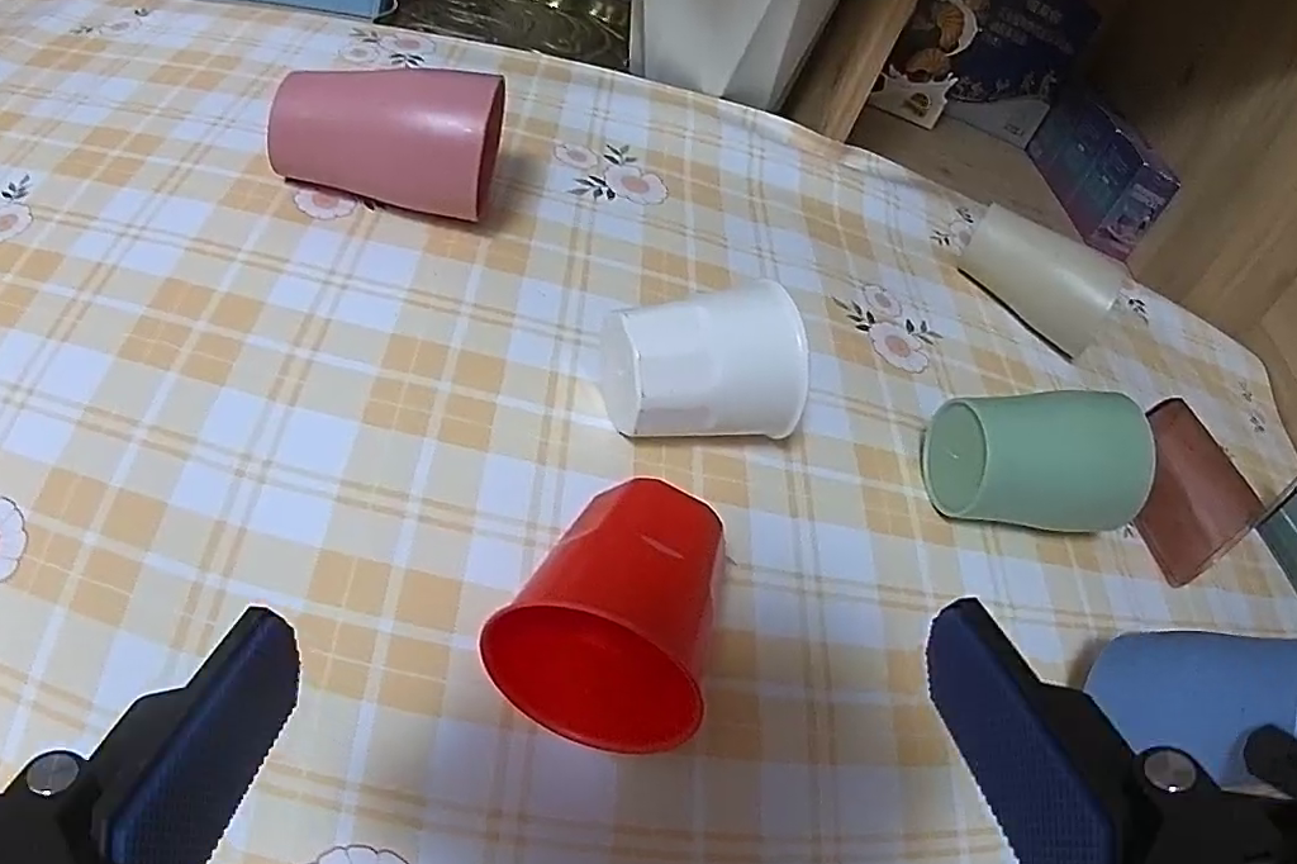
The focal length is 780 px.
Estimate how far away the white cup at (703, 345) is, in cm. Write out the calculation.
Physical size ≈ 5.4 cm
Endpoints: (703, 435), (704, 293)
Size in pixels = √((704 − 703)² + (435 − 293)²) = 142 px
Distance from the camera = focal length × physical size ÷ size in pixels = 780 × 5.4 ÷ 142 = 29.7 cm
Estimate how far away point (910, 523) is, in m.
0.323
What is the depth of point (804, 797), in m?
0.227
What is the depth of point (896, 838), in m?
0.222
